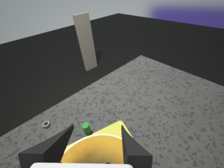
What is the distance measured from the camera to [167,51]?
244.4 cm

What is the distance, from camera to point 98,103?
1.422ft

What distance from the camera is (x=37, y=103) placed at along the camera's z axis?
5.095 ft

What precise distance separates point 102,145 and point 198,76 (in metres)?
2.01

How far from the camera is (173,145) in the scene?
12.20 inches

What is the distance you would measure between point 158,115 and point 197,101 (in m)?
0.15

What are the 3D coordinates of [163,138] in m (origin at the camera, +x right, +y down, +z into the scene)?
(0.140, 0.148, 0.325)

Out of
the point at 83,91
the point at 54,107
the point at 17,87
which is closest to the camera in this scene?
the point at 54,107

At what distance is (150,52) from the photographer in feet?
7.97

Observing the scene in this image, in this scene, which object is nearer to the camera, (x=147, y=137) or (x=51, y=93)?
(x=147, y=137)

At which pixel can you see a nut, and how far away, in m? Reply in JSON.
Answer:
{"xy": [45, 123], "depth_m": 0.376}

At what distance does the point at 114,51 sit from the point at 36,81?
1.59 m

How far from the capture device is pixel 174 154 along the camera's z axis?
294 millimetres

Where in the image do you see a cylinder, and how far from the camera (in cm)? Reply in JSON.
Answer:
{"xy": [86, 128], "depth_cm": 32.3}

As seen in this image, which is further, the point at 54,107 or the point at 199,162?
the point at 54,107

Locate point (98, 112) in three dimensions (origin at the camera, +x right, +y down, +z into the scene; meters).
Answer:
(-0.045, 0.096, 0.402)

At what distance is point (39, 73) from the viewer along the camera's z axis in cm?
208.2

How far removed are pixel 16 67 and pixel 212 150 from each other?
2.94 m

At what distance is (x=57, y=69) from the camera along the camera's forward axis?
2.14 metres
